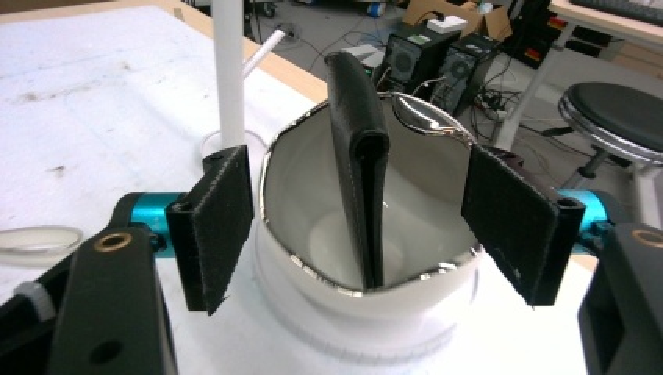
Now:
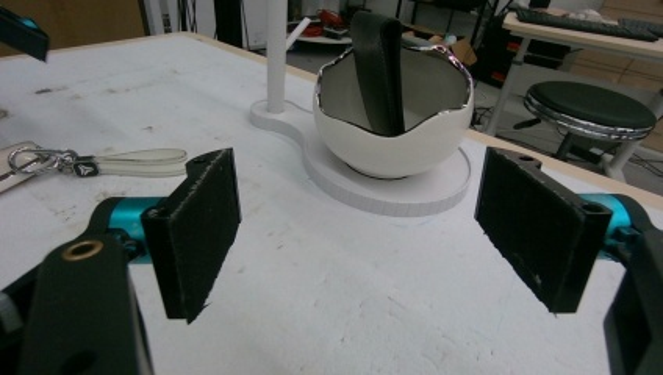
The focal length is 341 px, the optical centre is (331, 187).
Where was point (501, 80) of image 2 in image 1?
[536, 60]
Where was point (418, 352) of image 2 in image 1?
out of view
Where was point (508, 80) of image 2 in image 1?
[545, 65]
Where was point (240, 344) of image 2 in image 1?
out of view
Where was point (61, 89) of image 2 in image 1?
out of view
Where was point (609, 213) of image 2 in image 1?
on the gripper
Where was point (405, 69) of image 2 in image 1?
[400, 143]
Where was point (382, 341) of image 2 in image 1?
out of view
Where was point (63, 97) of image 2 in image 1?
out of view
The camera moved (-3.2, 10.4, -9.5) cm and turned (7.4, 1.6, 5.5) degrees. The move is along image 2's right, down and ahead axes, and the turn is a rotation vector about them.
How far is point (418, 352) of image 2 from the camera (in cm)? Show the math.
Match in image 1: out of view, so can't triangulate
Depth by eye ~ 19.2 cm
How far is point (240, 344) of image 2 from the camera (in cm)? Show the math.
Match in image 1: out of view, so can't triangulate
Depth by eye ~ 18.6 cm
